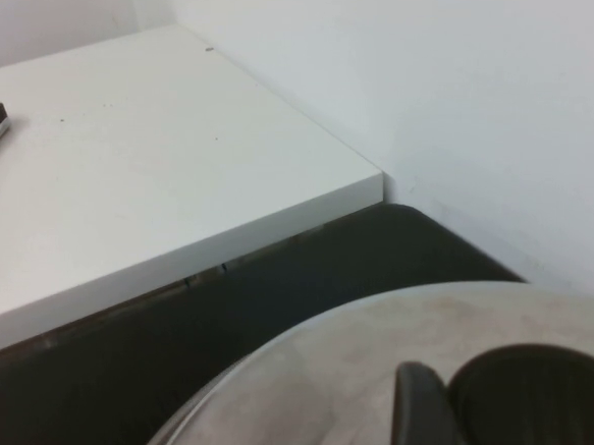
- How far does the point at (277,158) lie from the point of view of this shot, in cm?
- 65.2 centimeters or so.
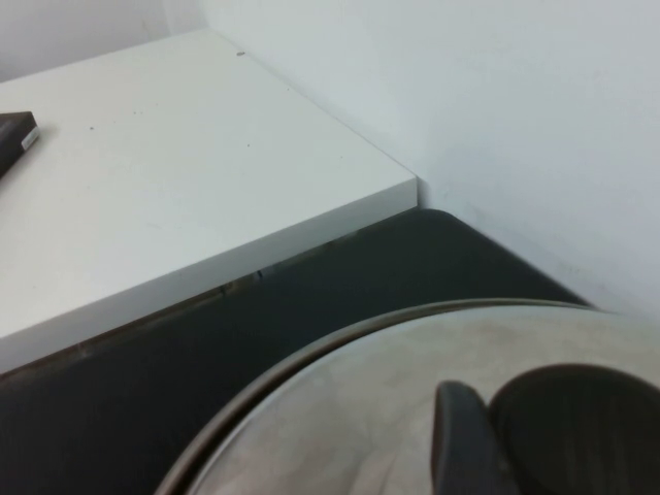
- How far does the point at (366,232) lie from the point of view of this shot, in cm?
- 54.4 centimeters or so.
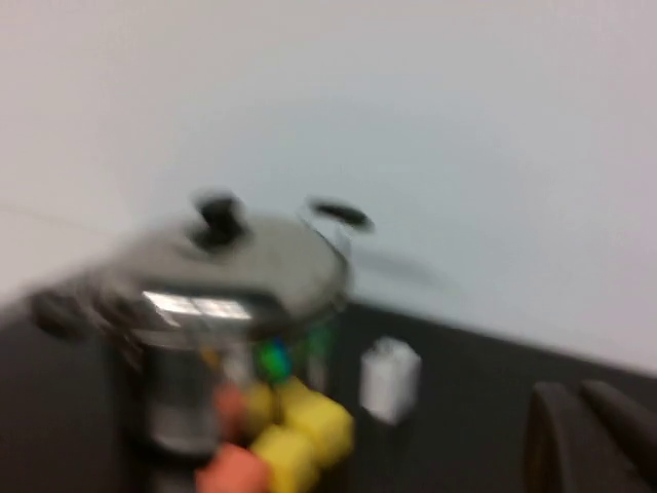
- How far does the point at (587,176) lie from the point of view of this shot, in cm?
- 61.7 centimeters or so.
